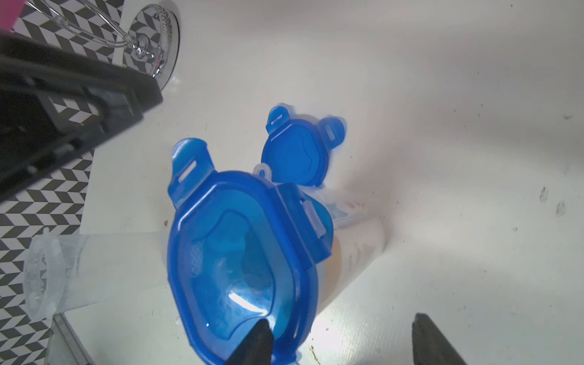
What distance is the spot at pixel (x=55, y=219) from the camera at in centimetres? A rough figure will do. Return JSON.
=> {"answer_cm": 64}
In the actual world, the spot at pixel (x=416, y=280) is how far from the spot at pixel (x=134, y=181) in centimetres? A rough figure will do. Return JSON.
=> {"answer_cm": 50}
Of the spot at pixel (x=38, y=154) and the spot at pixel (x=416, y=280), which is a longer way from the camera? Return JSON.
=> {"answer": "spot at pixel (x=416, y=280)"}
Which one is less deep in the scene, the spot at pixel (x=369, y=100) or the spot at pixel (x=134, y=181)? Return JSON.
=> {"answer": "spot at pixel (x=369, y=100)"}
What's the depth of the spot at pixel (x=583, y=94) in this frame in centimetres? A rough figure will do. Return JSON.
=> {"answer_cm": 14}
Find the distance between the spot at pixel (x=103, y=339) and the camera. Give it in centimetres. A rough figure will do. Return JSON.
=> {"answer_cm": 50}
